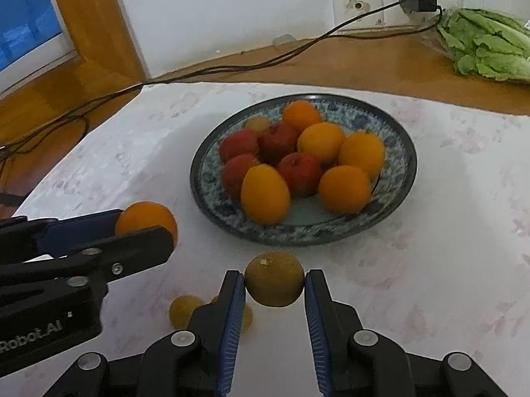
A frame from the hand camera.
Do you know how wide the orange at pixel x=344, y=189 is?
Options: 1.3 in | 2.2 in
1.3 in
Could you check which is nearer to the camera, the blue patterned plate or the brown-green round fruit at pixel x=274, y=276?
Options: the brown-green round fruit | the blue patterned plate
the brown-green round fruit
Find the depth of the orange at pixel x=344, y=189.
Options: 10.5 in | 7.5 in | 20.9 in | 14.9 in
7.5 in
